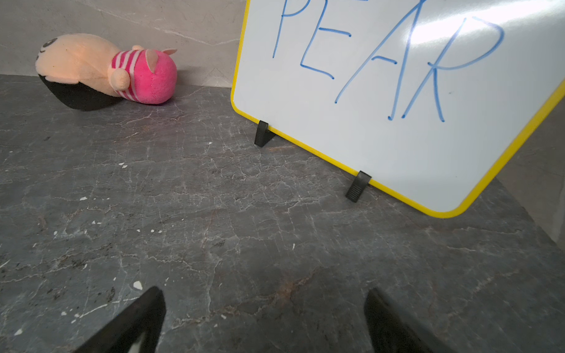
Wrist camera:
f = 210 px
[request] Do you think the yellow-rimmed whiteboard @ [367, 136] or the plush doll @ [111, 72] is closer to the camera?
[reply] The yellow-rimmed whiteboard
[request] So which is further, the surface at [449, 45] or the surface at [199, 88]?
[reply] The surface at [199, 88]
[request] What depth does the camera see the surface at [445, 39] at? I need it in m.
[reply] Around 0.176 m
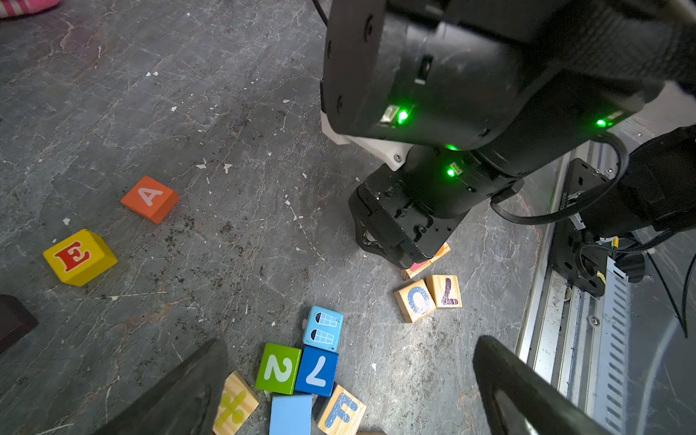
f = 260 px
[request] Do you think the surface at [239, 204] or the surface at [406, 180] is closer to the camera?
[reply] The surface at [406, 180]
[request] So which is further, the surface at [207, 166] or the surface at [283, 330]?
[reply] The surface at [207, 166]
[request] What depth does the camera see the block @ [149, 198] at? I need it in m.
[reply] Around 0.227 m
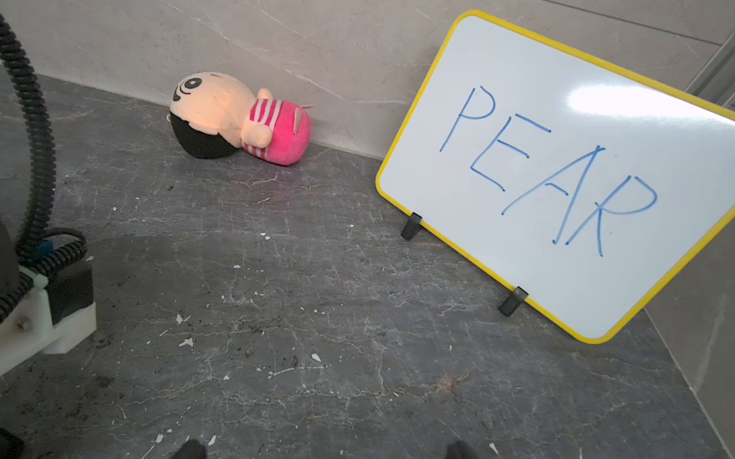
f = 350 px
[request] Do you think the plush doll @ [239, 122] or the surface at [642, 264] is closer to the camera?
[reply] The surface at [642, 264]
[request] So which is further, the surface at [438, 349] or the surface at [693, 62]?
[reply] The surface at [693, 62]
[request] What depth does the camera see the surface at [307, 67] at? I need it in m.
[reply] Around 0.523 m
